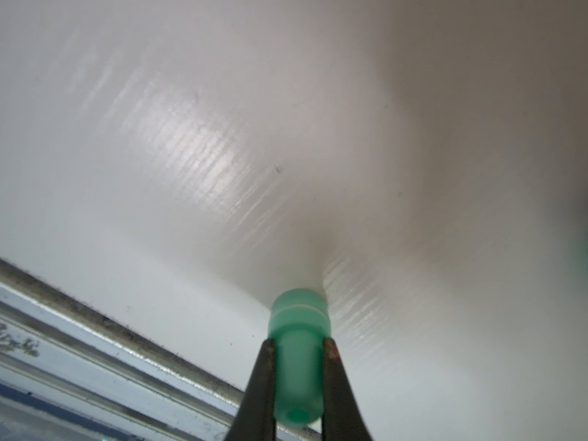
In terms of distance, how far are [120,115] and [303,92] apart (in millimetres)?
57

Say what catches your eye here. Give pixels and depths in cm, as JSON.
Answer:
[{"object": "aluminium rail", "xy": [53, 305], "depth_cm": 10.7}, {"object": "green stamp", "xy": [299, 366], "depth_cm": 7.7}]

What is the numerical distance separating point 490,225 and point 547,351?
0.300 ft

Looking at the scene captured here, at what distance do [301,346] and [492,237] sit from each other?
0.086 meters

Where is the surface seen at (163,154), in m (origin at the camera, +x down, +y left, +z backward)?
(-0.020, 0.043, -0.081)

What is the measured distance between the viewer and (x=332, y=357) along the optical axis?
0.076 metres

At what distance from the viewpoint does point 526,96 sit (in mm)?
78

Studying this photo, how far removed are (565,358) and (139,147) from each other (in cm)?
22.6

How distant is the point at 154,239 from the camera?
3.72 inches

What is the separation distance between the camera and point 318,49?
2.78 inches

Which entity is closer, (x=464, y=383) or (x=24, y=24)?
(x=24, y=24)

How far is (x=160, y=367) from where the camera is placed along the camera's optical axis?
123 mm

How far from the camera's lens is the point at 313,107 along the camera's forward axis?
77 millimetres

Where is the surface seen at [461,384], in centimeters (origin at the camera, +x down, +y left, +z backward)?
(8.7, -9.5, -14.0)

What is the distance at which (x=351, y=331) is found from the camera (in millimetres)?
119

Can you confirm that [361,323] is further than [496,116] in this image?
Yes

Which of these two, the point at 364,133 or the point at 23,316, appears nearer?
the point at 364,133

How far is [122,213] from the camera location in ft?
0.294
